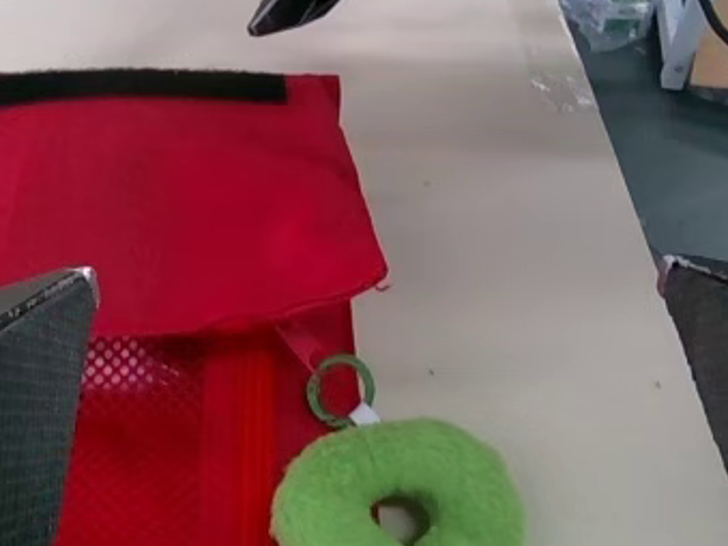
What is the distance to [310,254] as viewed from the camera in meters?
0.286

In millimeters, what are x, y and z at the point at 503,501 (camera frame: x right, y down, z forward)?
(40, 66, 251)

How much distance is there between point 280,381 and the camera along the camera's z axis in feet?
0.900

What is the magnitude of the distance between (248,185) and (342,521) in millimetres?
123

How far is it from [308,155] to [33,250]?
104 mm

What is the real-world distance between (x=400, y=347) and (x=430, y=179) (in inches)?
3.42

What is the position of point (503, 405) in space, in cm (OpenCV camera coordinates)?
(4.6, 4.4, 29.0)

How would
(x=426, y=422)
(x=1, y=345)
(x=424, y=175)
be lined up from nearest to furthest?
1. (x=1, y=345)
2. (x=426, y=422)
3. (x=424, y=175)

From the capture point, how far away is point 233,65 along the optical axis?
0.395 meters

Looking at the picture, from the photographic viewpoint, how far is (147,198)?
0.292 meters

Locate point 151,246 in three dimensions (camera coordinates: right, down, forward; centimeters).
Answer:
(-7.1, -0.9, 28.0)

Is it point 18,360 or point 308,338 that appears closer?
point 18,360

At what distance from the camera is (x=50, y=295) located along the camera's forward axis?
3.49 inches

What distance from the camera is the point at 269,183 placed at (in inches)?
11.91

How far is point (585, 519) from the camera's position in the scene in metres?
0.267

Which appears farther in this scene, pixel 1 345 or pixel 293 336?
pixel 293 336

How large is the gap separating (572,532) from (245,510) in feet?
0.323

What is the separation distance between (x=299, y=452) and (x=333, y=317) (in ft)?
0.166

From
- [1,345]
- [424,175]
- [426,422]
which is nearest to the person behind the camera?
[1,345]

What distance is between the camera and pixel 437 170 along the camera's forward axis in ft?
1.183

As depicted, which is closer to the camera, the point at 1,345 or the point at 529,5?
the point at 1,345

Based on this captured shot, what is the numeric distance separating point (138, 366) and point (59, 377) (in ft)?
0.615

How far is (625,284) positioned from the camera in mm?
327
